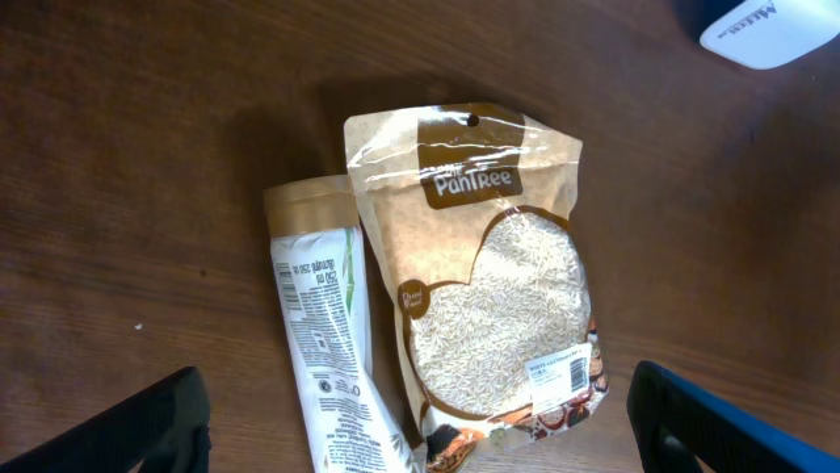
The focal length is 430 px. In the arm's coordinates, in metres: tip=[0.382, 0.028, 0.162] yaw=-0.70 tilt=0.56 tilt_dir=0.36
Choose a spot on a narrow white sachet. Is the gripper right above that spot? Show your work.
Narrow white sachet: at (322, 343)
Spot straight below the gripper: (346, 310)
Error right in the picture ≈ -0.011 m
Error up in the picture ≈ -0.018 m
Picture right, in the arm's axes = (cos(yaw), sin(yaw)) = (cos(-0.70), sin(-0.70)) = (0.765, -0.644)
Picture up, in the arm's axes = (-sin(yaw), cos(yaw)) = (0.644, 0.765)
Move = error right × picture right + error up × picture up = -0.011 × (0.765, -0.644) + (-0.018) × (0.644, 0.765) = (-0.020, -0.007) m
Goal = tip + move = (0.382, 0.028) + (-0.020, -0.007) = (0.362, 0.021) m
Length of the move = √((-0.020)² + (-0.007)²) = 0.021 m
Lined up (within 0.02 m)? 0.021 ≥ 0.02, so no
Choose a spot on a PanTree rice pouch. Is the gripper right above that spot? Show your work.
PanTree rice pouch: at (486, 289)
Spot straight below the gripper: (346, 310)
Error right in the picture ≈ 0.093 m
Error up in the picture ≈ 0.005 m
Picture right, in the arm's axes = (cos(yaw), sin(yaw)) = (cos(-0.70), sin(-0.70)) = (0.765, -0.644)
Picture up, in the arm's axes = (-sin(yaw), cos(yaw)) = (0.644, 0.765)
Move = error right × picture right + error up × picture up = 0.093 × (0.765, -0.644) + 0.005 × (0.644, 0.765) = (0.074, -0.056) m
Goal = tip + move = (0.382, 0.028) + (0.074, -0.056) = (0.456, -0.028) m
Length of the move = √(0.074² + (-0.056)²) = 0.093 m
Lined up (within 0.02 m)? 0.093 ≥ 0.02, so no
